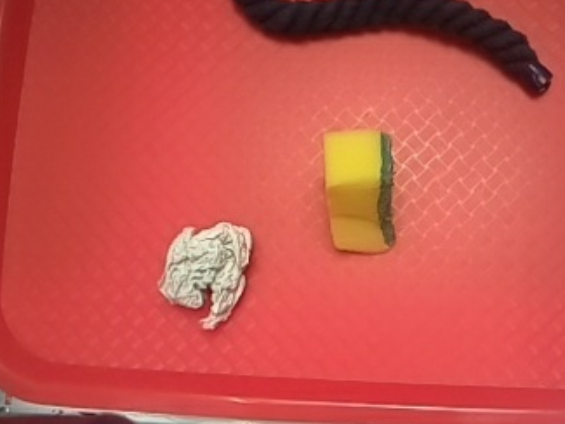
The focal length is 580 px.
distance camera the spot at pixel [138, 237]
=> 314mm
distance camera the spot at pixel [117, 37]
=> 333mm
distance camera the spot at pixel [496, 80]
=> 294mm
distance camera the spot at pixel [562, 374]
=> 267mm
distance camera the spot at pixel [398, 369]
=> 281mm
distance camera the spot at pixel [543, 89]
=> 285mm
